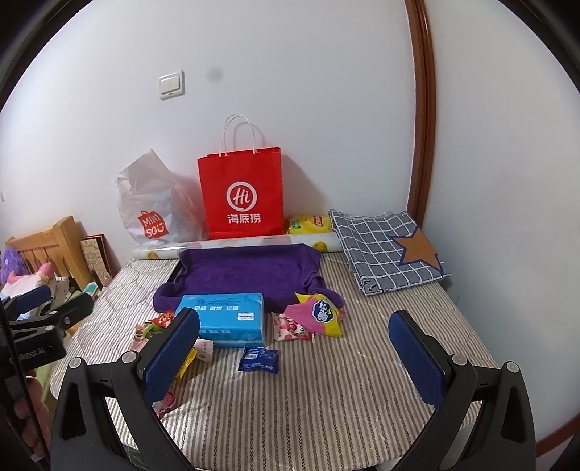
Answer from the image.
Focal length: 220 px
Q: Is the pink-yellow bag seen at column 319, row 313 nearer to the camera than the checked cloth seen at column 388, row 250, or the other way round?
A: pink-yellow bag
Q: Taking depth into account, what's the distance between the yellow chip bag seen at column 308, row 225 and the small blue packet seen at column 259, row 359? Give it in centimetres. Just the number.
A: 44.7
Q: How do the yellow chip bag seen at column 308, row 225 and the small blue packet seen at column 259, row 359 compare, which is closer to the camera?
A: small blue packet
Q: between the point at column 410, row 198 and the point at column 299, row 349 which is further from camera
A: point at column 410, row 198
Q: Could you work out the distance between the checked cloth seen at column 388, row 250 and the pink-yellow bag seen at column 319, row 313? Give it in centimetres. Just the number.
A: 32.0
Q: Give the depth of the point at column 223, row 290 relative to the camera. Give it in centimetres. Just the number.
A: 47.5
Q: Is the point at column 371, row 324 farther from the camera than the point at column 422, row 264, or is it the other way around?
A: point at column 422, row 264
